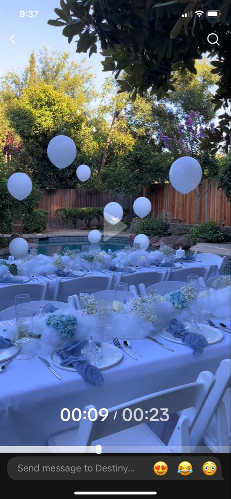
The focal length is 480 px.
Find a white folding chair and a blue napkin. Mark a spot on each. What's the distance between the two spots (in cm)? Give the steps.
White folding chair: at (136, 426), depth ≈ 124.2 cm
Blue napkin: at (80, 362), depth ≈ 199.5 cm
Offset in the image plane ≈ 20.1 cm
Depth offset = 199.5 - 124.2 = 75.3 cm
Total distance = sqrt(offset in the image plane^2 + depth offset^2) = sqrt(20.1^2 + 75.3^2) = 77.9 cm
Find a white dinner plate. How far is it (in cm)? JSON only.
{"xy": [101, 364], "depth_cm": 203.2}
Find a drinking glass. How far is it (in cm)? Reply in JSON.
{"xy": [24, 332], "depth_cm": 211.1}
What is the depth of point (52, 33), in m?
1.27
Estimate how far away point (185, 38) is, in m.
1.20
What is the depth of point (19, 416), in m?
1.79
